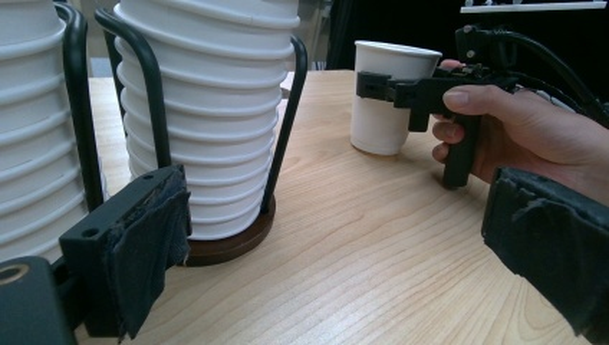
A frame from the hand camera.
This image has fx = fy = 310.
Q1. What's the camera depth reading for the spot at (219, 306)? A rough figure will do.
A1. It's 0.17 m away.

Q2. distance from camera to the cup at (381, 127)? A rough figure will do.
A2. 0.33 m or so.

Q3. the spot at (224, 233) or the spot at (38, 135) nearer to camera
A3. That's the spot at (38, 135).

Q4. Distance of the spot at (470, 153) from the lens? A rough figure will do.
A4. Its depth is about 0.30 m.

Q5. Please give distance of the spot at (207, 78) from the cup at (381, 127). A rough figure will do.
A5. It's about 0.23 m.

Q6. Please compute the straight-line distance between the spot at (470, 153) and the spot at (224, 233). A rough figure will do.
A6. Around 0.24 m, point to point.

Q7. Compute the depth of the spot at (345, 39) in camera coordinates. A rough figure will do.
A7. The depth is 1.53 m.

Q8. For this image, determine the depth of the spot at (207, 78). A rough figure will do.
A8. Looks like 0.14 m.

